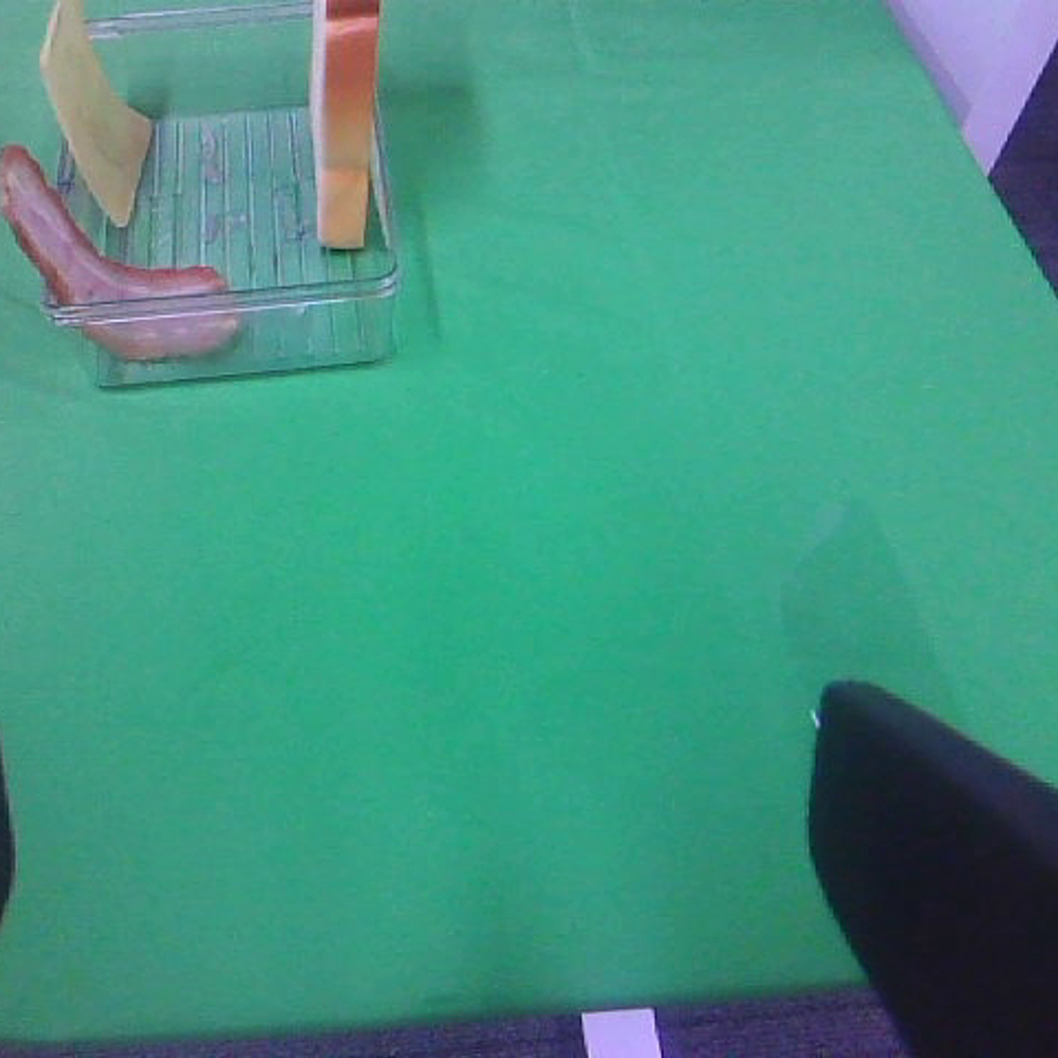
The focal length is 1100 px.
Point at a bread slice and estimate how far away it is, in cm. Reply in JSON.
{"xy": [351, 137], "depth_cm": 43.5}
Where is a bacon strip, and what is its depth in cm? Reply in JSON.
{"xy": [80, 276], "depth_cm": 42.0}
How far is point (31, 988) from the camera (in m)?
0.312
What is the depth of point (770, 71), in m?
0.547
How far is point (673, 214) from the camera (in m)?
0.489
